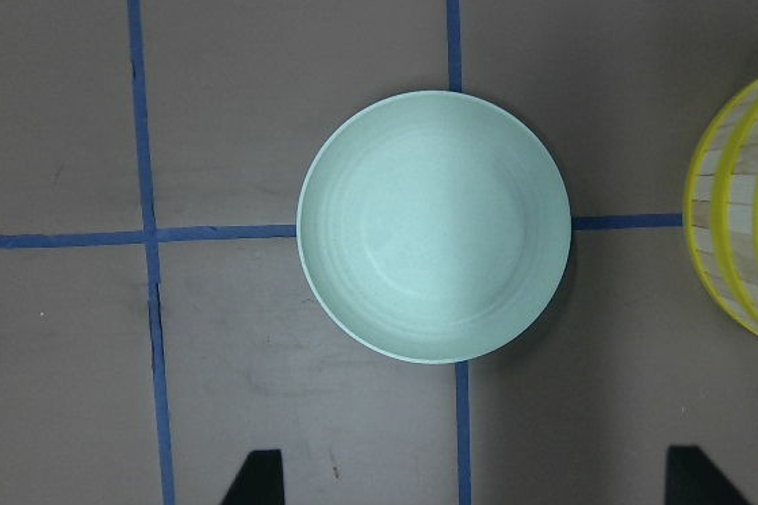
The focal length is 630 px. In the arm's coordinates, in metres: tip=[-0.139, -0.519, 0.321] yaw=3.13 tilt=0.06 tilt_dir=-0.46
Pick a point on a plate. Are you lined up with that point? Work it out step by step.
Plate: at (435, 224)
Going straight down, the gripper lands at: (459, 277)
Gap right in the image ≈ -0.019 m
Gap up in the image ≈ 0.042 m
Image right, in the arm's axes = (cos(yaw), sin(yaw)) = (cos(3.13), sin(3.13)) = (-1.000, 0.012)
Image up, in the arm's axes = (-sin(yaw), cos(yaw)) = (-0.012, -1.000)
Move = gap right × image right + gap up × image up = -0.019 × (-1.000, 0.012) + 0.042 × (-0.012, -1.000) = (0.018, -0.042) m
Target = tip + move = (-0.139, -0.519) + (0.018, -0.042) = (-0.121, -0.561) m
Distance to move = √(0.018² + (-0.042)²) = 0.046 m
Lined up (within 0.02 m)? 0.046 ≥ 0.02, so no
